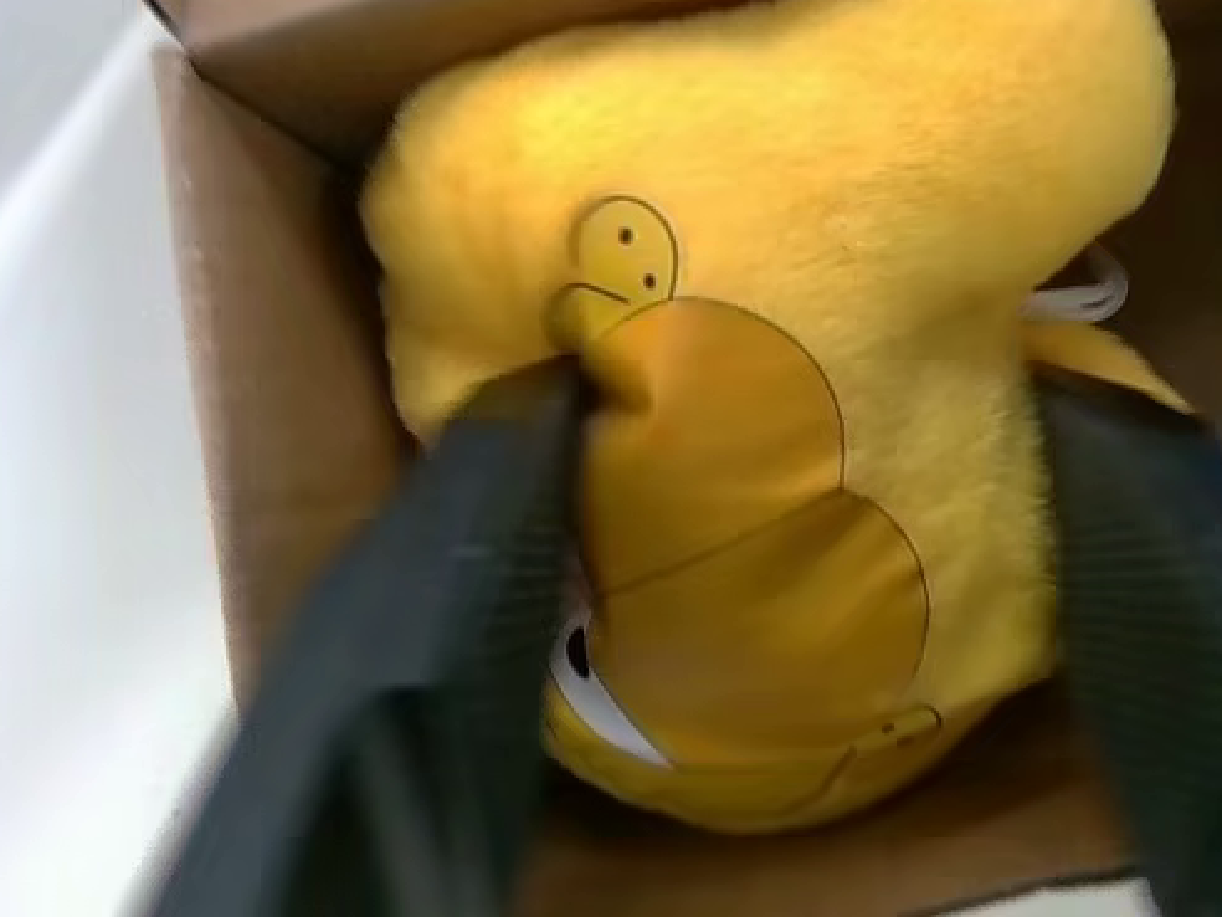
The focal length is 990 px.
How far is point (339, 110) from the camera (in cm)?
10.1
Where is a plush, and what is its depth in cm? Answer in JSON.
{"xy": [783, 214], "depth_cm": 8.2}
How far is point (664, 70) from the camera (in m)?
0.087
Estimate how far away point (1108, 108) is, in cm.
8.3
